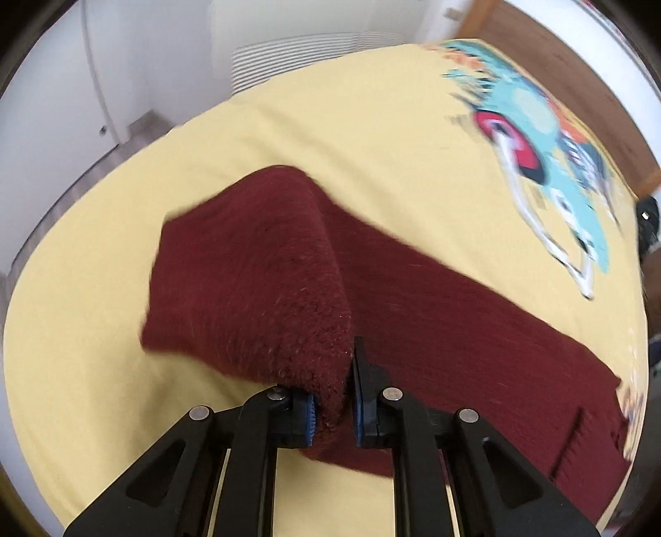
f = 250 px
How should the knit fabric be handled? Pinch a fold gently and lift slowly, without snagging the knit.
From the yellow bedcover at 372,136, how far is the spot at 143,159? approx. 0.270 meters
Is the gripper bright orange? No, it's black.
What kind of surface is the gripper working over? It is working over a surface covered with pale yellow fabric that has a colorful cartoon print.
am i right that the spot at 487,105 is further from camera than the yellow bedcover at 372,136 yes
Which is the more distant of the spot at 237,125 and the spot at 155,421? the spot at 237,125
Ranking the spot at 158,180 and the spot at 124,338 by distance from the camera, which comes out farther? the spot at 158,180
